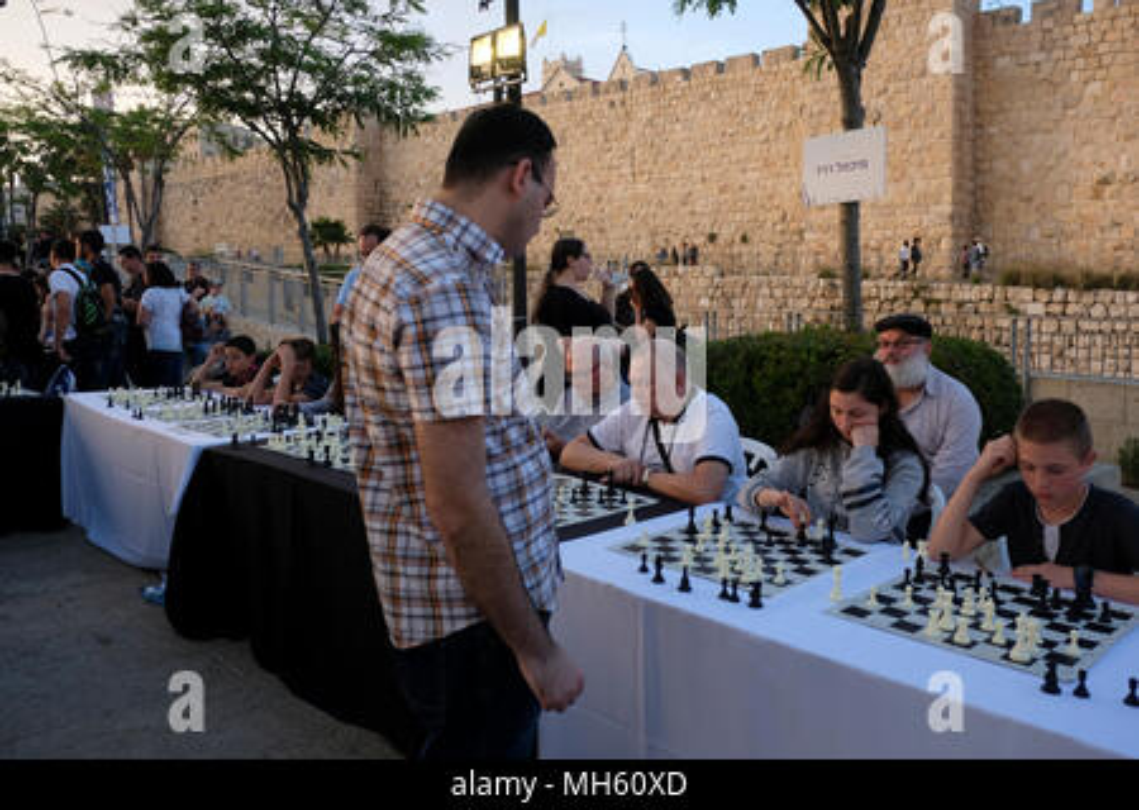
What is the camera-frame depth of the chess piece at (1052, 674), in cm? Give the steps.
Edge pixels: (1051, 658), (1056, 695)
True size across the line of sight ≈ 6.0 cm
Size in the image = √((1056 - 1051)² + (695 - 658)²) = 37 px
Focal length ≈ 930 px
Distance from the camera = focal length · true size / size in the image = 930 · 6.0 / 37 = 150.8 cm
